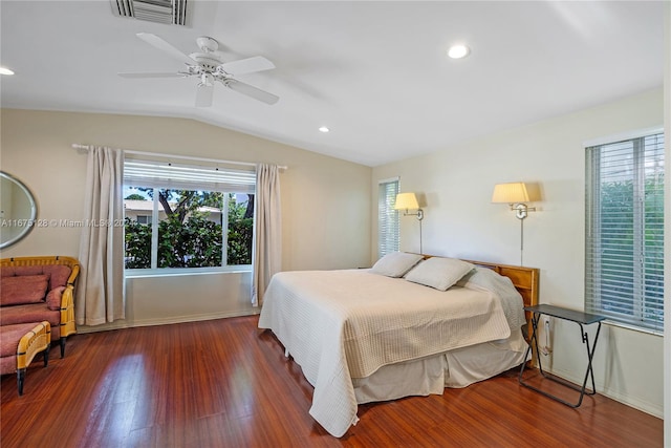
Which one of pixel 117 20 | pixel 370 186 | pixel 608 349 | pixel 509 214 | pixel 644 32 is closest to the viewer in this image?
pixel 644 32

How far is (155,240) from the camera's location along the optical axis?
423cm

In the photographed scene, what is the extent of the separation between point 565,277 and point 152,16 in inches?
149

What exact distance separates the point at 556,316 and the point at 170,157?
464cm

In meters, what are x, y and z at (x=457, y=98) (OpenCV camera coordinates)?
(1.08, -1.11, 2.75)

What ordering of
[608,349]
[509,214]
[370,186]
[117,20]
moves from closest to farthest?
[117,20] → [608,349] → [509,214] → [370,186]

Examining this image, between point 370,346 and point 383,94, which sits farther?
point 383,94

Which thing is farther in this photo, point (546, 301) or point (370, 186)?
point (370, 186)

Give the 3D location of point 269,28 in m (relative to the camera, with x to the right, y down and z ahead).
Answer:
(-0.45, -1.32, 2.12)

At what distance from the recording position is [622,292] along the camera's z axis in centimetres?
246

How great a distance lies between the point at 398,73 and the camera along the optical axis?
2473mm

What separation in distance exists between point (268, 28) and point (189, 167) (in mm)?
2771

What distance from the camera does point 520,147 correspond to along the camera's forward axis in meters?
3.14

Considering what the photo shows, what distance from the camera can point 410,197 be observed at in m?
4.23

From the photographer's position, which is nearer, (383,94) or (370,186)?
(383,94)

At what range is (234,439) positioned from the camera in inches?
77.5

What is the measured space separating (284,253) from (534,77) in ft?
12.3

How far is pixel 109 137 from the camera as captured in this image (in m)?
3.90

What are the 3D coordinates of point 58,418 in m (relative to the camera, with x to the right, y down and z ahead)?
(-1.90, 1.33, 2.14)

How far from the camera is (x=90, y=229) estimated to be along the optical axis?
371 centimetres

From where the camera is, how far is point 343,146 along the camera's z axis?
15.2 feet

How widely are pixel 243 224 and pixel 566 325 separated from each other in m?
4.09

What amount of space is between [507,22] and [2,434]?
12.9 ft
